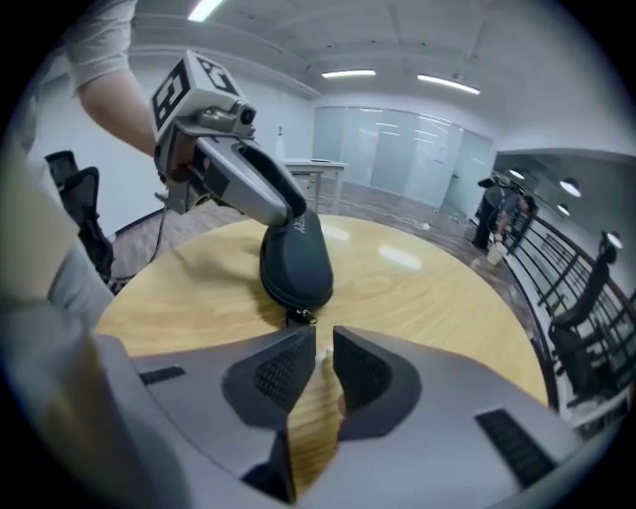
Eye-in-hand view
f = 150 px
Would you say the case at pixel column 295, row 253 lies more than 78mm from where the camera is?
yes
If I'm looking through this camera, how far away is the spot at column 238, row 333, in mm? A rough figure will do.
about 113mm
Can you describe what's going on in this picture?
In a bright office-like room, a person uses a hand-held gripper with black-and-white markers to hold a dark zippered case at a round wooden table, while another gripper's jaws show in the foreground.
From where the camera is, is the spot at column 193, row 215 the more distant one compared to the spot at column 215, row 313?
yes
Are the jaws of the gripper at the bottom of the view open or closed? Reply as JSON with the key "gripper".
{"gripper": "open"}
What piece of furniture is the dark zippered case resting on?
A round wooden table
